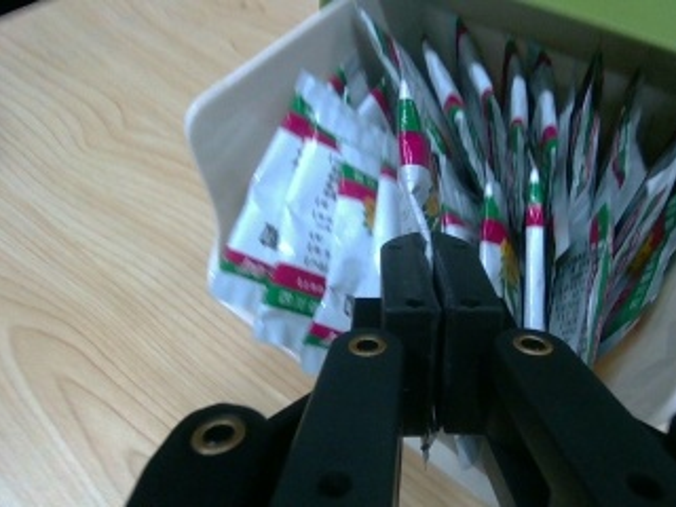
Tell me how far into the scene the point at <552, 305> sits, measured from the camera. (in meters) Round it. 0.13 meters
I'm trying to tell which is farther from the camera, the point at <446, 326> or the point at <372, 193>. the point at <372, 193>
I need to know which is nearer the camera, the point at <286, 148> or the point at <524, 210>. the point at <524, 210>
